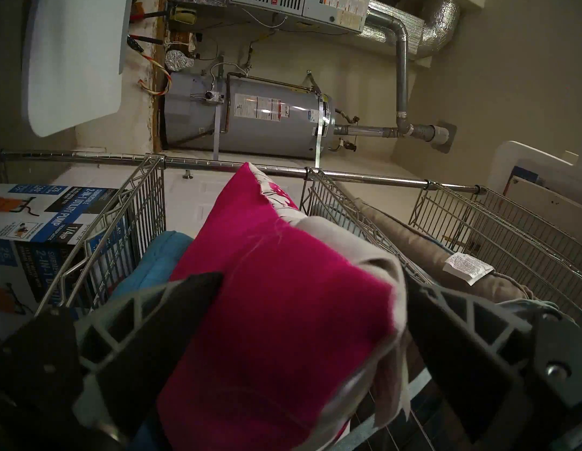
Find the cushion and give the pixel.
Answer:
(278, 300)

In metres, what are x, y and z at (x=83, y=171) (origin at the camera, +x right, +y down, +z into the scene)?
(-1.358, -0.336, 1.561)

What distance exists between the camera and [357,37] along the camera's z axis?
2.033 m

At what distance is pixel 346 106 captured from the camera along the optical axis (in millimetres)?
2671

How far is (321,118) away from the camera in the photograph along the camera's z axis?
2.192 m

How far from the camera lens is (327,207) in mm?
572

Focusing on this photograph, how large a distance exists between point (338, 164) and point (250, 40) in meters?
1.395

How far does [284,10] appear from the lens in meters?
1.582

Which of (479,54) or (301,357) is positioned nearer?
(301,357)

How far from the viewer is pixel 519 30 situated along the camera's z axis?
4.878 ft

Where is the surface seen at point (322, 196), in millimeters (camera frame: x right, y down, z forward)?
(72, -68, 602)

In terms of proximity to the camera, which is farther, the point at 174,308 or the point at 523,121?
the point at 523,121

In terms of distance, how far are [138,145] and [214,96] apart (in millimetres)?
667

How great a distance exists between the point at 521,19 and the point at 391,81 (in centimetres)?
139.4

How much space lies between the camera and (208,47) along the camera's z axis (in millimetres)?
2087

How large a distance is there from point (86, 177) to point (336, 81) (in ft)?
7.662

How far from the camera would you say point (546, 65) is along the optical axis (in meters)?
1.348

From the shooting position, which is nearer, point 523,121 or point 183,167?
point 183,167
